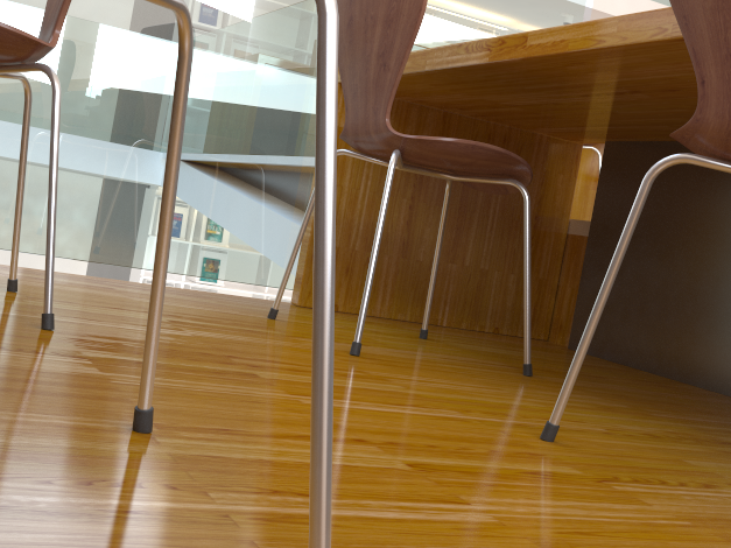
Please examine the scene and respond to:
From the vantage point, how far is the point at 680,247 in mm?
2414

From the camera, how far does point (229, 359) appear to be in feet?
4.78

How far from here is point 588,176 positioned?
493 centimetres

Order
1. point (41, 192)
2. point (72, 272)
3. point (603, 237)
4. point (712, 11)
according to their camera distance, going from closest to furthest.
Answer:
point (712, 11) < point (41, 192) < point (603, 237) < point (72, 272)

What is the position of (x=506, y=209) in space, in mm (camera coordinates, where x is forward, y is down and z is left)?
(2770, -174, -379)

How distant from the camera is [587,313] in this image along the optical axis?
2687 mm

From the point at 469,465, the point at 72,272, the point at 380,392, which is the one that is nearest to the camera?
the point at 469,465

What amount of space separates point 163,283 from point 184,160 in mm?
1562

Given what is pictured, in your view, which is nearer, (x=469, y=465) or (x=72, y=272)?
(x=469, y=465)

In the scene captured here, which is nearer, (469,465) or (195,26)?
(469,465)

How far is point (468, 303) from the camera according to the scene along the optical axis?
9.03ft

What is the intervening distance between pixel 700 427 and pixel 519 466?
68 centimetres

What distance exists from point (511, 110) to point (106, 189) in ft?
3.15

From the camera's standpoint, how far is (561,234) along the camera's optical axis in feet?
9.37

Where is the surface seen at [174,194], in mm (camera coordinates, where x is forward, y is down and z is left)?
(876, -68, 162)

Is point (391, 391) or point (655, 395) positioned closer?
point (391, 391)

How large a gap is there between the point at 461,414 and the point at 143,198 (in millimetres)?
1264

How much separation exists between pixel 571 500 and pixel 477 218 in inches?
71.4

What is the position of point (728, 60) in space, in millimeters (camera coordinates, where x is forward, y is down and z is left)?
(1111, -232, -393)

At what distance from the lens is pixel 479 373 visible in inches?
71.8

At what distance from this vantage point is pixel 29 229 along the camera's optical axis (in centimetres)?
226

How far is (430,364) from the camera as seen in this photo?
6.02 ft

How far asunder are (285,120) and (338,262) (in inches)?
14.8
